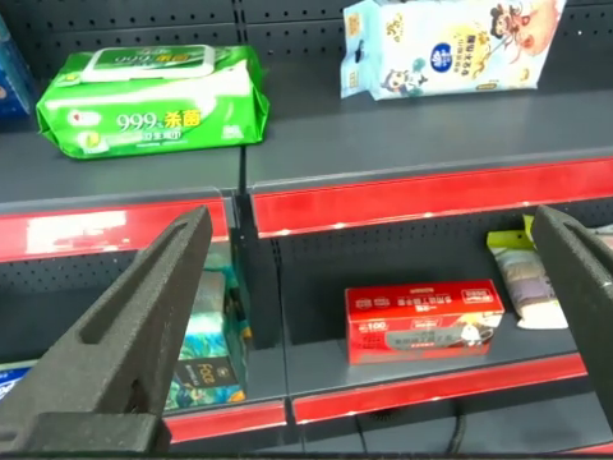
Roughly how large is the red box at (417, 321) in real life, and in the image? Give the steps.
Physical span: about 23.5 cm
Edges: (348, 326), (501, 316)
Span in the image = sqrt((501 - 348)^2 + (326 - 316)^2) = 153 px
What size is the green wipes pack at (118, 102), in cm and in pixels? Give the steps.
Physical span: about 19.5 cm
Edges: (37, 109), (260, 90)
Span in the image = sqrt((260 - 37)^2 + (109 - 90)^2) = 224 px
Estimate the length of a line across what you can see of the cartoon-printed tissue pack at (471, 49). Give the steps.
Physical span: about 23.3 cm
Edges: (346, 49), (548, 49)
Span in the image = 548 - 346 = 202 px
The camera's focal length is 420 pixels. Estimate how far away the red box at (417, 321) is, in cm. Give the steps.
Depth = focal length * physical span / span in the image = 420 * 23.5 / 153 = 64.5 cm
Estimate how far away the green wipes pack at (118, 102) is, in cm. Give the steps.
Depth = focal length * physical span / span in the image = 420 * 19.5 / 224 = 36.6 cm
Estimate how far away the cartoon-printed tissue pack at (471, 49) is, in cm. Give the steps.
Depth = focal length * physical span / span in the image = 420 * 23.3 / 202 = 48.4 cm
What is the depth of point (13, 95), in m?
0.47
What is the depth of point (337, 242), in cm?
86.1
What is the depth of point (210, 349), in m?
0.54
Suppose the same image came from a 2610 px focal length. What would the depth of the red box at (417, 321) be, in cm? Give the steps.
Depth = focal length * physical span / span in the image = 2610 * 23.5 / 153 = 400.9 cm
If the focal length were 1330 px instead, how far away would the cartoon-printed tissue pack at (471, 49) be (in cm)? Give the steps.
Depth = focal length * physical span / span in the image = 1330 * 23.3 / 202 = 153.4 cm
